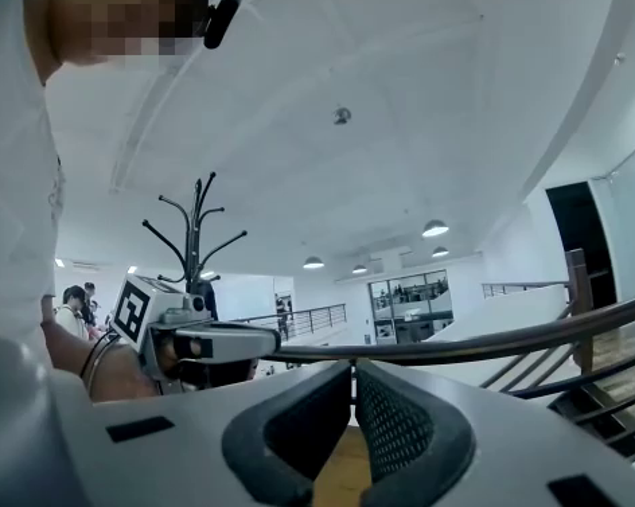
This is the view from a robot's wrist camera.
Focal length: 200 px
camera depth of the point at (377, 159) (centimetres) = 329.1
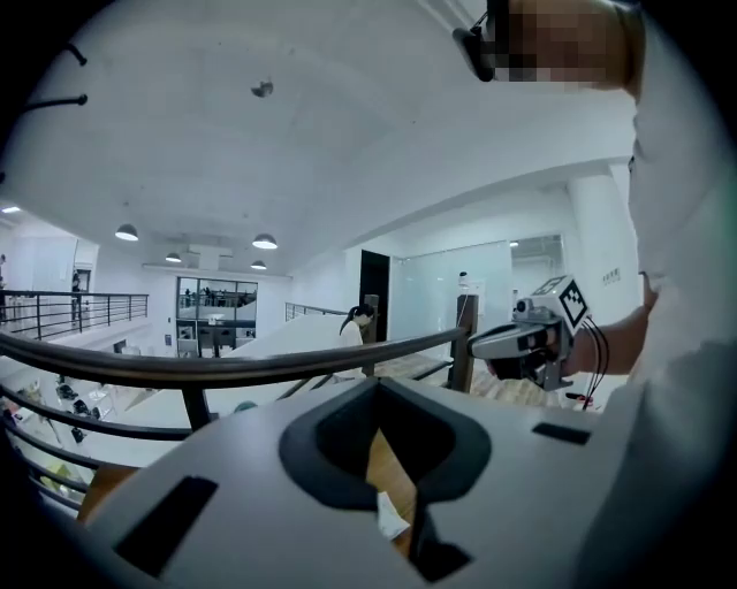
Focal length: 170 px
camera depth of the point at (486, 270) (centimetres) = 290.7
